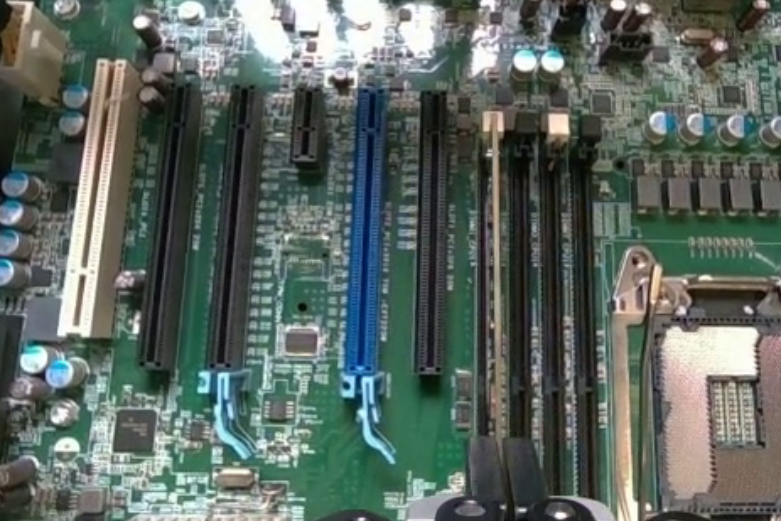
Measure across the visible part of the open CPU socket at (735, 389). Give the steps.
Real span ~ 5.8 cm
Endpoints: (733, 318), (740, 513)
Apparent span = sqrt((740 - 733)**2 + (513 - 318)**2) = 195 px
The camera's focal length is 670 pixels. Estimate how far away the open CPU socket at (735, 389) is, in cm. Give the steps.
Distance = focal length * real span / apparent span = 670 * 5.8 / 195 = 19.9 cm
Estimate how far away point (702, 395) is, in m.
0.206
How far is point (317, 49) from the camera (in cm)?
22.8
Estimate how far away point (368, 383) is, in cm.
19.2
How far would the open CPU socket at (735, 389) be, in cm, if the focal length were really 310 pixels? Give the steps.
Distance = focal length * real span / apparent span = 310 * 5.8 / 195 = 9.2 cm
